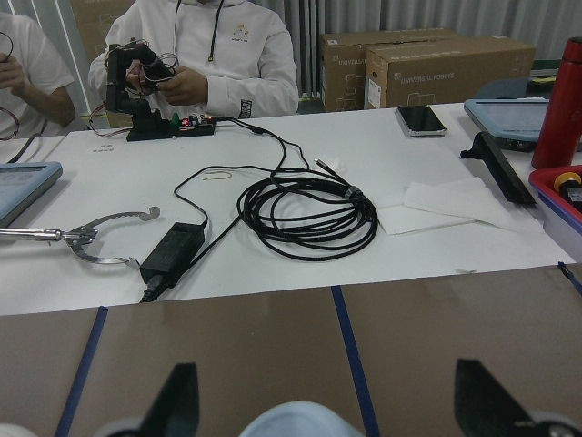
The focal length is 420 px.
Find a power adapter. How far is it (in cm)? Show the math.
Location: (168, 261)
Edges: (153, 248), (183, 272)
Apparent span = sqrt((183 - 153)**2 + (272 - 248)**2) = 38 px
Physical span ~ 5.5 cm
Distance = focal length * physical span / apparent span = 420 * 5.5 / 38 = 60.8 cm
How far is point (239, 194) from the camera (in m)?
0.754
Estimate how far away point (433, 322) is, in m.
0.395
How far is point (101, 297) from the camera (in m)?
0.553
